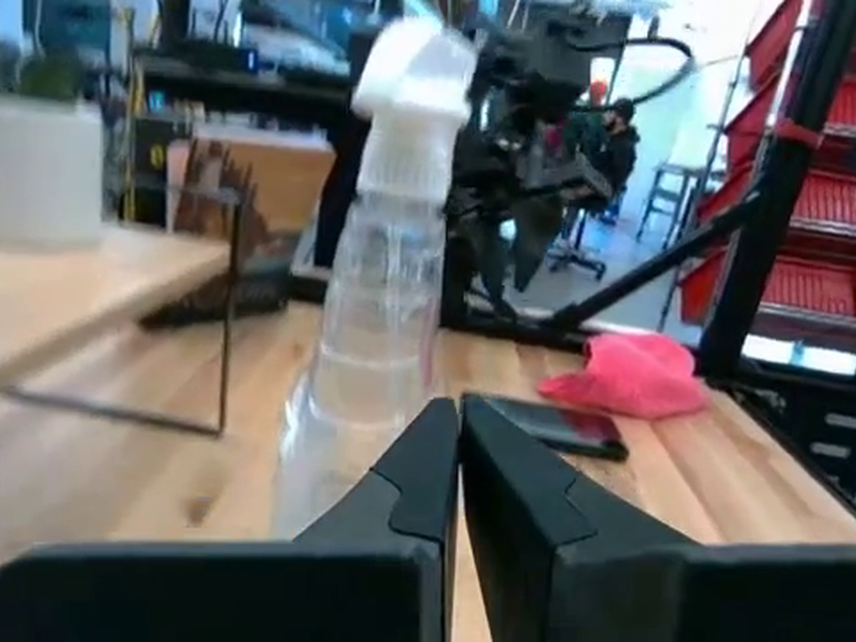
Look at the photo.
Q1. When the phone is moved to the bottle, does it go right or left in the photo?
A) left
B) right
A1. A)

Q2. Select right or left: where is the cloth at (628, 371) relative to the bottle in the photo?
A) right
B) left
A2. A)

Q3. If the phone were pushed to the bottle, would it move closer to the viewer or farther from the viewer?
A) closer
B) farther
A3. A)

Q4. The cloth at (628, 371) stays where it is. Does the bottle need to move up or down in the image to get there?
A) up
B) down
A4. B)

Q5. To get to the bottle, what vertical direction in the photo does the phone need to move in?
A) down
B) up
A5. B)

Q6. Is the cloth at (628, 371) closer to the camera or farther from it than the bottle?
A) farther
B) closer
A6. A)

